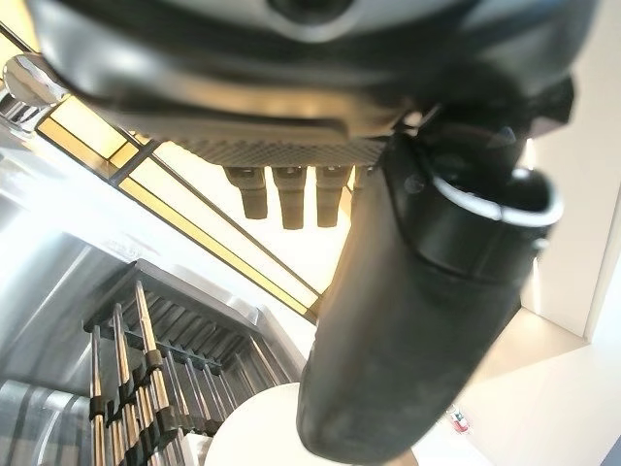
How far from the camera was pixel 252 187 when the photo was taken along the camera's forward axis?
127mm

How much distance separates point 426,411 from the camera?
2.88 inches

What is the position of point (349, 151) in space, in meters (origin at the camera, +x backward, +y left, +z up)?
(-0.071, -0.006, 0.023)

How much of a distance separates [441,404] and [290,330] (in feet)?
1.452

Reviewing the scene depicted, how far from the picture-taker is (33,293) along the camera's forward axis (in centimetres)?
32.0

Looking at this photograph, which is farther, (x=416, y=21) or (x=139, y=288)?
(x=139, y=288)

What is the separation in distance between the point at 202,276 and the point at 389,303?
0.425 m

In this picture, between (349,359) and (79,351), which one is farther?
(79,351)

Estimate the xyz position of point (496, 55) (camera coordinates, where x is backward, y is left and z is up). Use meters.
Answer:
(-0.043, -0.025, 0.028)

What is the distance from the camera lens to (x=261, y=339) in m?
0.476

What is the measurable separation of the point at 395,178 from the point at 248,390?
0.432 m

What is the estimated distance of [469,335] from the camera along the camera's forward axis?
61 mm

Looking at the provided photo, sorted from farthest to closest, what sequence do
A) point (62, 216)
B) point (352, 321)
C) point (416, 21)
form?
point (62, 216)
point (352, 321)
point (416, 21)

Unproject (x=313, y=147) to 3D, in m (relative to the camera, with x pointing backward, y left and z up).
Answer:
(-0.069, 0.002, 0.023)

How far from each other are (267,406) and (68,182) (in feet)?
1.038

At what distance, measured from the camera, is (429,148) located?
0.055m

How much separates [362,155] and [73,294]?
41.0cm

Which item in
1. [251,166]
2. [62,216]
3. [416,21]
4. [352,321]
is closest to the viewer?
[416,21]

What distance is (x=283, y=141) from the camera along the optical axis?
67 mm

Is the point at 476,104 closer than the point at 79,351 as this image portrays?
Yes

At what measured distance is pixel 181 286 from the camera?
15.65 inches

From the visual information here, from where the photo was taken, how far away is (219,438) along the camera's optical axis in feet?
0.902

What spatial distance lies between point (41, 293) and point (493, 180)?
441 millimetres
